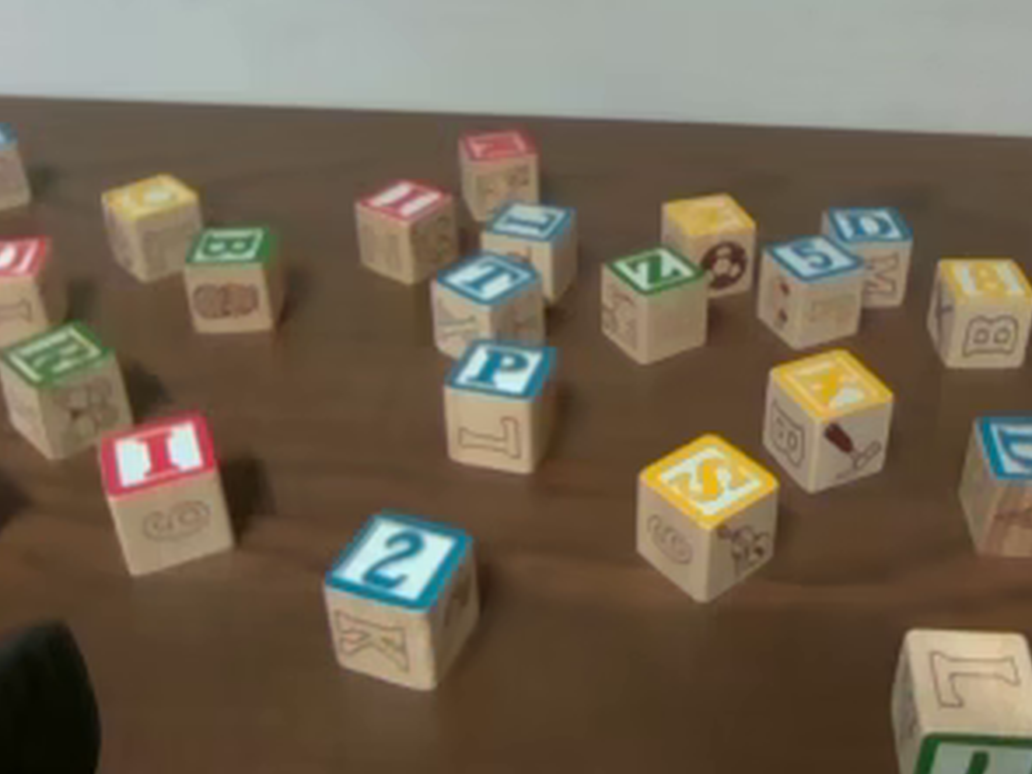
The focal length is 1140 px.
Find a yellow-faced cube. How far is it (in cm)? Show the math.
Location: (704, 492)
Endpoints: (654, 567), (758, 463)
Size in the image = √((758 - 654)² + (567 - 463)²) = 147 px
Physical size ≈ 4.2 cm
Distance = focal length × physical size / size in the image = 1140 × 4.2 / 147 = 32.6 cm
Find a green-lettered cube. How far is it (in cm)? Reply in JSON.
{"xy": [967, 691], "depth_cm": 25.5}
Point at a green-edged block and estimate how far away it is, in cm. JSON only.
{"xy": [984, 772], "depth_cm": 25.5}
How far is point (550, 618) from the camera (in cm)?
31.3
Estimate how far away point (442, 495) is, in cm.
35.5
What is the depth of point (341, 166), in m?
0.558
